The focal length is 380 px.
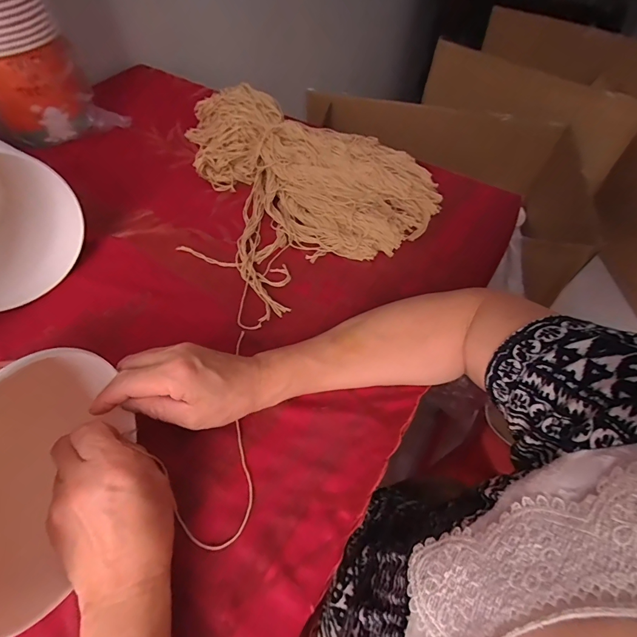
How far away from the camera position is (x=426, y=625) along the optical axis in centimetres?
24.3

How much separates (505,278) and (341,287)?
0.401 metres

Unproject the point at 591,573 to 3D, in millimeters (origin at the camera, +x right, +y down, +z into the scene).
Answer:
(133, 124, 183)

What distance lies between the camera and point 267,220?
20.17 inches

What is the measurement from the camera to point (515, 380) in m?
0.275

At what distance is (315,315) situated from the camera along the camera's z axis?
421 millimetres

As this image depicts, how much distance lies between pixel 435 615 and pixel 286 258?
36.7 centimetres

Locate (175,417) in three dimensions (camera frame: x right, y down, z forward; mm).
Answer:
(-116, 80, 302)

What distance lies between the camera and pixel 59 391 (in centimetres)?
29.1

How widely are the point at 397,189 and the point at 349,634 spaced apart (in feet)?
1.677

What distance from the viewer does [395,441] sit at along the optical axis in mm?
346

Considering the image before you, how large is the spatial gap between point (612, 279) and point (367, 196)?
4.630 ft

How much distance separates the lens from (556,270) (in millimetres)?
784

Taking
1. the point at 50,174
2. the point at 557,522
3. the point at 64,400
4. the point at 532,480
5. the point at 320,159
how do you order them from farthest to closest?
the point at 320,159 → the point at 50,174 → the point at 64,400 → the point at 532,480 → the point at 557,522

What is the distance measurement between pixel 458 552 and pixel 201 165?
0.542m

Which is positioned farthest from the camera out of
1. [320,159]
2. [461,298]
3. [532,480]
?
[320,159]

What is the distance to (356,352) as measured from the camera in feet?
1.105

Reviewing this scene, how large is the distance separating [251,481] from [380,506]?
28.2 centimetres

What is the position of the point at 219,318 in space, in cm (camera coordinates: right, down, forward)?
(-11.1, 0.0, 42.0)

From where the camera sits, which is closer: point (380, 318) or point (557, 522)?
point (557, 522)

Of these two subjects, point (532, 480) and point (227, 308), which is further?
point (227, 308)

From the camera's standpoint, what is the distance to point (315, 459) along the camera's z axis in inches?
12.94

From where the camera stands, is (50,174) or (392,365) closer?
(392,365)
